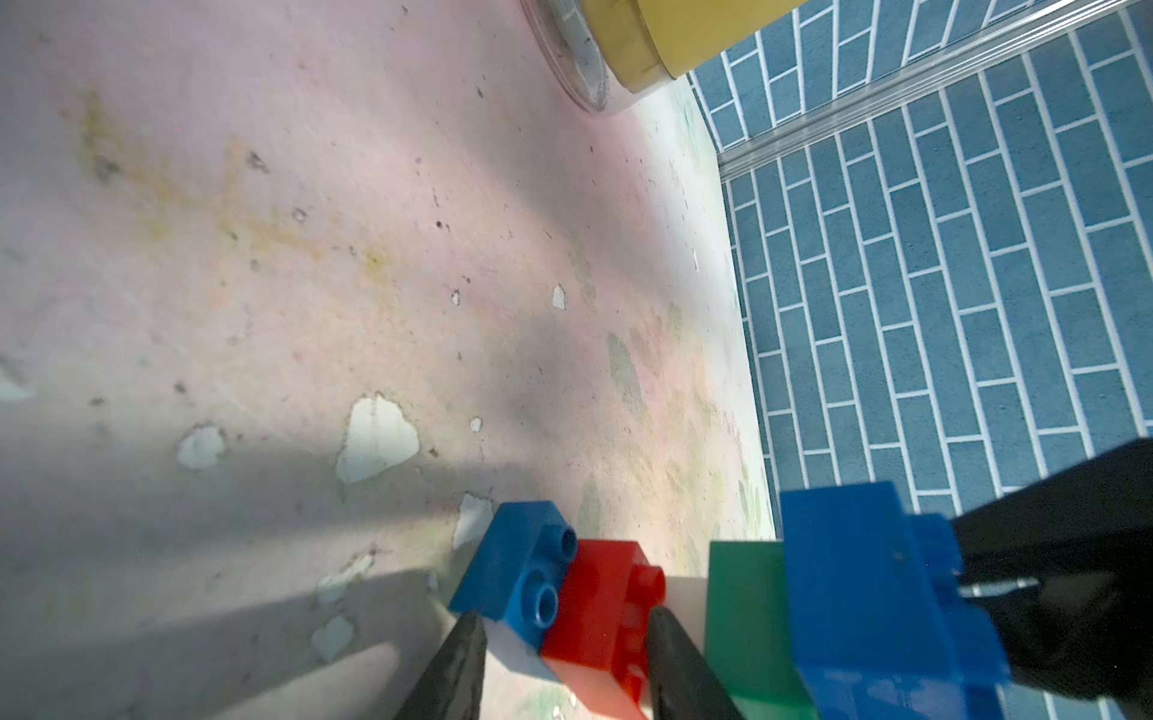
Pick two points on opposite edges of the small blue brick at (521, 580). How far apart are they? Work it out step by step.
Real size ≈ 2.5 cm
Edges: (474, 556), (558, 599)
Size in the image = √((558 - 474)² + (599 - 556)²) = 94 px
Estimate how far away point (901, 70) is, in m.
0.58
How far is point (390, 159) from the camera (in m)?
0.10
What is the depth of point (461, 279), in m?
0.12
